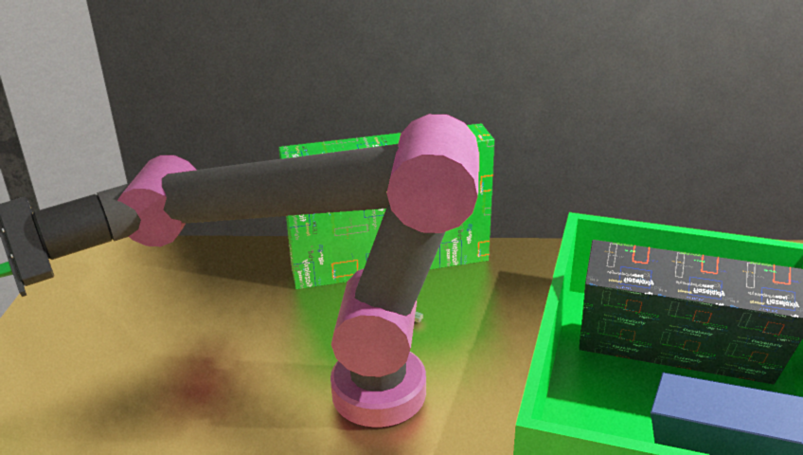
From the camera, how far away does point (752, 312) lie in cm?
80.8

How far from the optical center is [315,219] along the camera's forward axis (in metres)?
1.060

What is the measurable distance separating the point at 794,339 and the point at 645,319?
152 millimetres

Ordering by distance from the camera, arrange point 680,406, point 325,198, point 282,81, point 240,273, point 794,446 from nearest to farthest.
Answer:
point 794,446, point 680,406, point 325,198, point 240,273, point 282,81

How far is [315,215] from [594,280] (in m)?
0.391

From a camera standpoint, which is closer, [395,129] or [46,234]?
[46,234]

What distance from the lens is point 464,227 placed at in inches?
44.22

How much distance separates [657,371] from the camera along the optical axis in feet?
3.110

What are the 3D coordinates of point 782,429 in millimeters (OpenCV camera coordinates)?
(335, 178, 692)

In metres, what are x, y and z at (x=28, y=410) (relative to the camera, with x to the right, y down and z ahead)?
(-0.433, 0.213, 0.913)

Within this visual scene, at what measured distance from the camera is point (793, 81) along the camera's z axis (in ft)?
4.480

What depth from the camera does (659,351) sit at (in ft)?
3.053

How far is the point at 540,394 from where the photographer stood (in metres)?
0.803

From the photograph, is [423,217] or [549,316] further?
[549,316]

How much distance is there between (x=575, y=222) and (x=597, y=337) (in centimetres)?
15.9

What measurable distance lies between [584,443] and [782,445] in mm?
171

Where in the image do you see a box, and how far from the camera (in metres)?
(691,311), 0.838 metres

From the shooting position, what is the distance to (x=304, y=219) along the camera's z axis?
1.056 metres
